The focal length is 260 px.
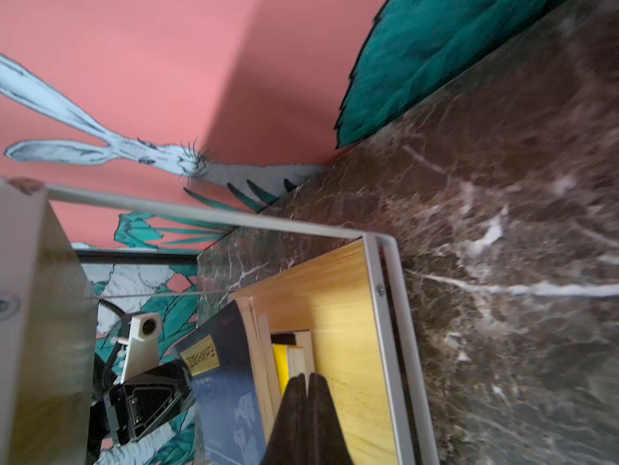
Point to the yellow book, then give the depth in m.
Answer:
[278,366], 0.202 m

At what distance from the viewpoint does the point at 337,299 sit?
19.9cm

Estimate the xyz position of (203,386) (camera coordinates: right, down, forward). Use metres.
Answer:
(-0.119, 0.162, 0.286)

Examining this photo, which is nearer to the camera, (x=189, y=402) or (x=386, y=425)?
(x=386, y=425)

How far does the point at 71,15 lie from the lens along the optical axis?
0.15 metres

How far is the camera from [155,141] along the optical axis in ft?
0.86

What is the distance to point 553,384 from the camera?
126 millimetres

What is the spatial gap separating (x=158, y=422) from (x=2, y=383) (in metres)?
0.31

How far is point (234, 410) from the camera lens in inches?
8.76

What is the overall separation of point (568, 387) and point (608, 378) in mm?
15

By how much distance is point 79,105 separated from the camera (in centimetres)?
21.2

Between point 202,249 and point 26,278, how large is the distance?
2.203 feet

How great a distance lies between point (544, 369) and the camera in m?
0.13

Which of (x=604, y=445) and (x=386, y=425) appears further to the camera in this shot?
(x=386, y=425)

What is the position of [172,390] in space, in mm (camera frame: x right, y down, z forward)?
(-170, 184, 314)

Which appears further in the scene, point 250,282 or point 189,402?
point 250,282

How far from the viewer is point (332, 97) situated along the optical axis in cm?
21.7

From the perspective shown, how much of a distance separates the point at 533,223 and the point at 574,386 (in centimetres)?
7.3
